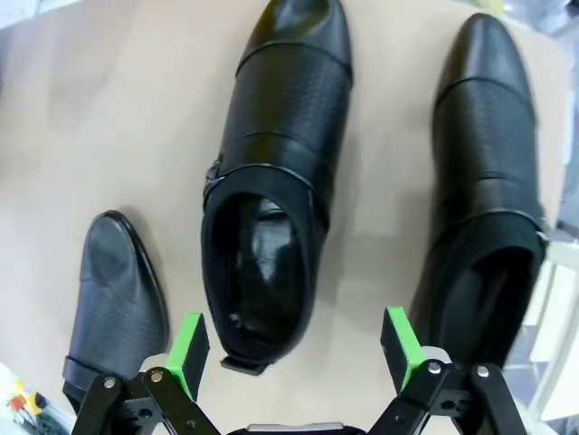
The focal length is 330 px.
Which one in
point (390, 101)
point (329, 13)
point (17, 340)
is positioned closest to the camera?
point (329, 13)

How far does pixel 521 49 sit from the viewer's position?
198mm

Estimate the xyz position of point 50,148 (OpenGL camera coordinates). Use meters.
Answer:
(-0.269, 0.084, -0.295)

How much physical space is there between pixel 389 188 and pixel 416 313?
9.5cm

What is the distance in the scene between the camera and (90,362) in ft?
0.80

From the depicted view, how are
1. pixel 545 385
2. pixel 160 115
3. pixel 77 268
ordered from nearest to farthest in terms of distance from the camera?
pixel 160 115 → pixel 77 268 → pixel 545 385

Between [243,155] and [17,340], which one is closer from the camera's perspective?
[243,155]

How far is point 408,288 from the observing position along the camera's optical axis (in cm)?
25.1

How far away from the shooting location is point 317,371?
0.918 ft

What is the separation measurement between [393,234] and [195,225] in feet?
0.54

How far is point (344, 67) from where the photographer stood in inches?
7.80

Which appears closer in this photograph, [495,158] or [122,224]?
[495,158]

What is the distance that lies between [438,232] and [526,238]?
56 millimetres

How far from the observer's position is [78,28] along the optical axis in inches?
10.38

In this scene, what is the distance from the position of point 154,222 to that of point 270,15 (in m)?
0.20

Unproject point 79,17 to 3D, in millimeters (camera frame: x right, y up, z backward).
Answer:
(-234, 228, -261)

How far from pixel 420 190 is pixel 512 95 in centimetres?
10.1

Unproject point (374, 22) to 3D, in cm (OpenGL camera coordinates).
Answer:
(6.7, 15.7, -21.9)

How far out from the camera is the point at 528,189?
5.81 inches

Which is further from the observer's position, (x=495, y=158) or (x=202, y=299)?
(x=202, y=299)

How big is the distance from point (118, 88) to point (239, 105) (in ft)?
0.54

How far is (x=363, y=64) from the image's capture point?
228mm

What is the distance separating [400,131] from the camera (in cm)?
23.2
